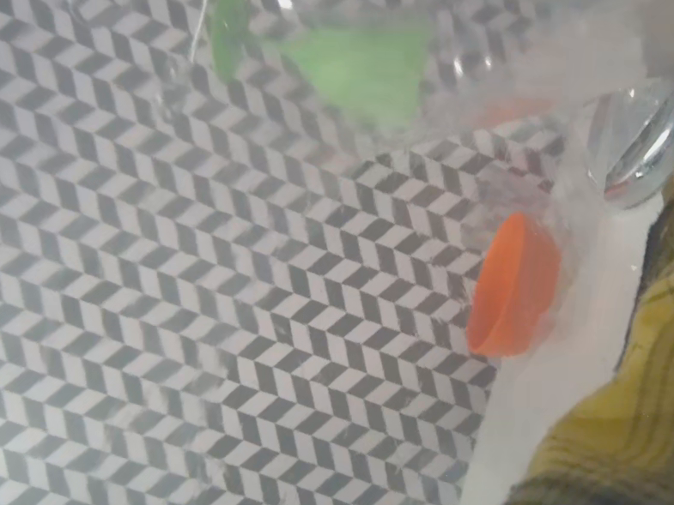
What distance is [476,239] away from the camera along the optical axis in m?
0.599

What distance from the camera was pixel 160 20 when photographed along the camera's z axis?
563 millimetres

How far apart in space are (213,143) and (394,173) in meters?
0.183

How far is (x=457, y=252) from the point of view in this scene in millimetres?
592

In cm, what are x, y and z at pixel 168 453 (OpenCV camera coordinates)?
(-15.9, 17.8, 55.6)

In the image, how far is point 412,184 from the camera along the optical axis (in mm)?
590

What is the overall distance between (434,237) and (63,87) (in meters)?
0.386

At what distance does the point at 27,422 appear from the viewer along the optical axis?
543mm

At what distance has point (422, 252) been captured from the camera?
58.7cm

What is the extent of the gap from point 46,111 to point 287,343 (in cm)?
30.8

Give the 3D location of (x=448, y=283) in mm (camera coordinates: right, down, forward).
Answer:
(115, 29, 588)

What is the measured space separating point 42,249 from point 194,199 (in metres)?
0.146

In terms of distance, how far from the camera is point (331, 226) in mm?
577

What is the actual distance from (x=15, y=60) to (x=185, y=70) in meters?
0.156

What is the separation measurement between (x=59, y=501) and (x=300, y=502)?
0.224 m

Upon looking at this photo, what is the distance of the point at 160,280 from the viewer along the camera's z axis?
1.833 feet

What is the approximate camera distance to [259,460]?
1.855 ft

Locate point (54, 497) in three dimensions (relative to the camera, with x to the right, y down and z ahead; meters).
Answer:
(-0.261, 0.212, 0.545)
